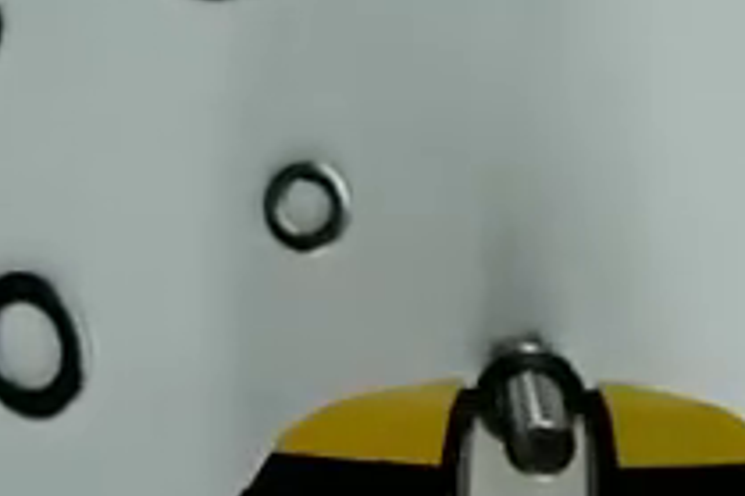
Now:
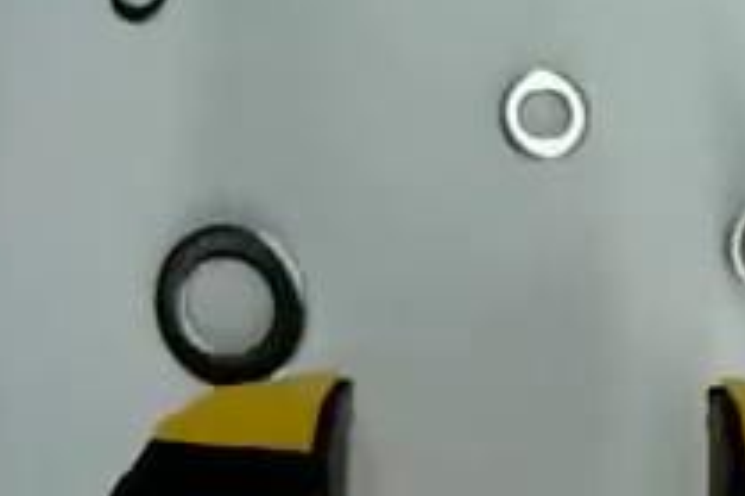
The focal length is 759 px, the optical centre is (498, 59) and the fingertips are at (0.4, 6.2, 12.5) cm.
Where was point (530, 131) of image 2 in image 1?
[292, 220]
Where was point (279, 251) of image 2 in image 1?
[67, 302]
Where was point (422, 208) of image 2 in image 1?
[189, 280]
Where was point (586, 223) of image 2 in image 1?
[341, 316]
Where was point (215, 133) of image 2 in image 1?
[24, 185]
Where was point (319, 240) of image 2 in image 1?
[100, 293]
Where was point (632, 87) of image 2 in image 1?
[402, 182]
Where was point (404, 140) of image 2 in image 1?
[178, 213]
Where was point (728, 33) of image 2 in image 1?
[529, 124]
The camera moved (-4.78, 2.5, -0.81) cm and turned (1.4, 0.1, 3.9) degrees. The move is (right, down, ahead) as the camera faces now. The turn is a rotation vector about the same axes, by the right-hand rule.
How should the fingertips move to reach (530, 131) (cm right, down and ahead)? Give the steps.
In image 1: (292, 220)
Lens distortion: small
With the camera's turn undone = (292, 220) rotated by (-1.4, -0.1, -3.9) degrees = (302, 253)
Parallax in x = 302 - 530 = -228 px
Pixels from centre = 302 - 498 = -196 px
Depth = (focal length * move right - pixels from centre * move ahead) / parallax = (759 * (-4.78) - (-196) * (-0.81)) / (-228) = (-3628.02 - 158.76) / (-228) = -3786.78 / (-228) = 16.6 cm
Right of the camera = (x - centre x) * depth / focal length = (530 - 498) * 16.6 / 759 = 0.7 cm
Down from the camera = (y - centre y) * depth / focal length = (131 - 59) * 16.6 / 759 = 1.6 cm
From the fingertips = (right, down, depth) - fingertips = (0.7, 1.6, 16.6) - (0.4, 6.2, 12.5) = (0.3, -4.6, 4.1) cm
Is that point where the fingertips would close? no
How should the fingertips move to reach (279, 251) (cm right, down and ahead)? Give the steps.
In image 1: (67, 302)
Lens distortion: too large to triangulate
Estimated depth: about 15.5 cm
Right of the camera: about -4.7 cm
Down from the camera: about 4.1 cm
From the fingertips = (right, down, depth) - fingertips = (-4.7, 4.1, 15.5) - (0.4, 6.2, 12.5) = (-5.1, -2.1, 3.0) cm
Is that point where the fingertips would close? no
